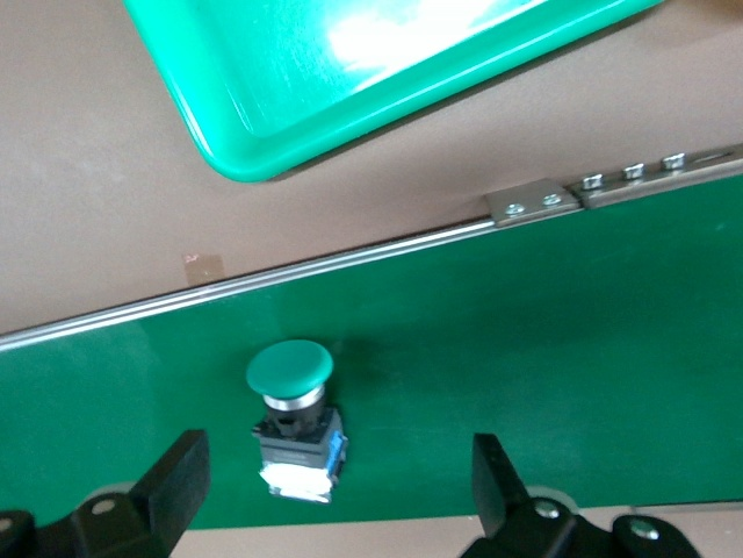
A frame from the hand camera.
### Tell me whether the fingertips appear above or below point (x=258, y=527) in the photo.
above

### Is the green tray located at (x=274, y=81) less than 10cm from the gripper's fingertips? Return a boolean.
false

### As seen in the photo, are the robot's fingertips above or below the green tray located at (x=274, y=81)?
below

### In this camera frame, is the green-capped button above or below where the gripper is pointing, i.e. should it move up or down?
up

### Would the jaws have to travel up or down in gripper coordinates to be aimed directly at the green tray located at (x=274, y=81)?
up

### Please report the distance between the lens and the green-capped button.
20.4cm

